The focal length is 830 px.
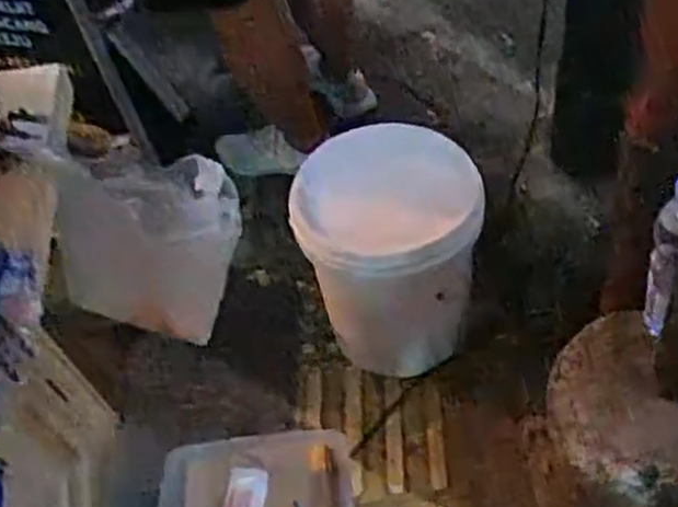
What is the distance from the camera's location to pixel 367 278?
1275 mm

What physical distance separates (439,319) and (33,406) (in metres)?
0.635

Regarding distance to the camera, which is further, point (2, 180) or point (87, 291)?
point (87, 291)

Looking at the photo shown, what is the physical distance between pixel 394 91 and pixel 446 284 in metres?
0.751

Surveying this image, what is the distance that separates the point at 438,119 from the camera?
6.275 ft

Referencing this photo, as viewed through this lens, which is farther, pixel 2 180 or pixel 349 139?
pixel 349 139

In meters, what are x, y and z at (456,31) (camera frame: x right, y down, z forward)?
(0.298, -0.555, 2.107)

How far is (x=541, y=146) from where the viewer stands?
57.58 inches

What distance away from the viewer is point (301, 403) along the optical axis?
61.67 inches

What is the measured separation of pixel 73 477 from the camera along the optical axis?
1140 millimetres

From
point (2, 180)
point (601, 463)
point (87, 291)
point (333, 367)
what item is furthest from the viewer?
point (333, 367)

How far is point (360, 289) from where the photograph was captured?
1.304m

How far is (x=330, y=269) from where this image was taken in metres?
1.292

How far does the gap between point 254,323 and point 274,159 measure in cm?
49.1

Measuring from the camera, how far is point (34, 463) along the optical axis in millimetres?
1103

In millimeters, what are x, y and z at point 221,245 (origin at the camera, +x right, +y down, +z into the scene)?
(-104, -6, 777)

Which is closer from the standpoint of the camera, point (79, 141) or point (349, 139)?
point (349, 139)

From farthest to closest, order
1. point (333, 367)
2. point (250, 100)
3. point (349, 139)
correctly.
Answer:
point (250, 100), point (333, 367), point (349, 139)

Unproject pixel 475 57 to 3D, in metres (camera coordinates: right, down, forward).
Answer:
(0.344, -0.485, 2.079)

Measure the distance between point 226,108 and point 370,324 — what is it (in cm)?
78.6

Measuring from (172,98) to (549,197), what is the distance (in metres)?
0.822

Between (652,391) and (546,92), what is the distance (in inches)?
28.66

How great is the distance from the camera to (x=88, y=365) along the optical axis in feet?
4.890
